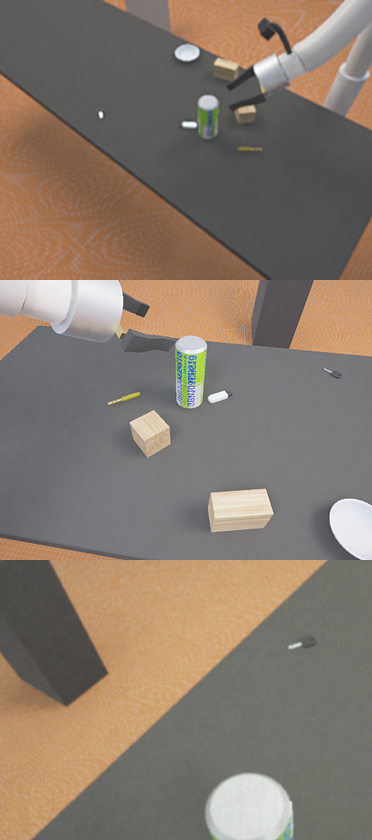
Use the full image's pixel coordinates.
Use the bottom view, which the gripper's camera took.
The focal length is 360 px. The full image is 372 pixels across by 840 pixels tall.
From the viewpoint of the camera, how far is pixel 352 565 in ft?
2.15

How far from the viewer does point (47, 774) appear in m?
1.46

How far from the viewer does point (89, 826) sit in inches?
15.19

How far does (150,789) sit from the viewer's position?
40.2 centimetres

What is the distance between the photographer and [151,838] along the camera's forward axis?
356 mm

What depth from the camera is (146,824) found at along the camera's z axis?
370mm

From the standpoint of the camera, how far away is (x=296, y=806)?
342 millimetres

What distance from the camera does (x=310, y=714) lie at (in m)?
0.43
